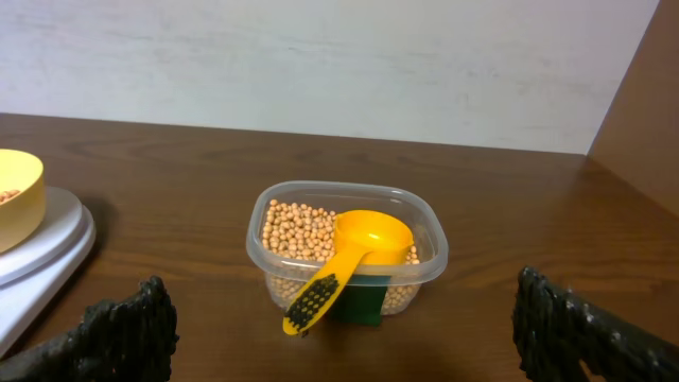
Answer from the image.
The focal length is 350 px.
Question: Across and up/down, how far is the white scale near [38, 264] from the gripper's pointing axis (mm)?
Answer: The in-plane displacement from the gripper axis to the white scale near [38, 264] amounts to 235 mm left and 94 mm down.

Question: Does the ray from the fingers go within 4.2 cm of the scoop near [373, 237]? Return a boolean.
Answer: false

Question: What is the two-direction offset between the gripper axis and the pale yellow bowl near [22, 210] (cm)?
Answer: It's 23.9 cm left and 5.1 cm down in the gripper's frame.

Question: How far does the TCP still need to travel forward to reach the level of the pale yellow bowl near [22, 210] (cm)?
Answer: Roughly 15.5 cm ahead of the tips.

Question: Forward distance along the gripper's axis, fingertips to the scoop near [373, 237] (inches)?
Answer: Approx. 7.1 in.

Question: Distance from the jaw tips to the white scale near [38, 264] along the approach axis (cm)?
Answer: 14.6 cm.

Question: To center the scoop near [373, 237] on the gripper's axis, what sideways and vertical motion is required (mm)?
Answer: To center the scoop near [373, 237] on the tool axis, the gripper moves 31 mm right and 88 mm down.

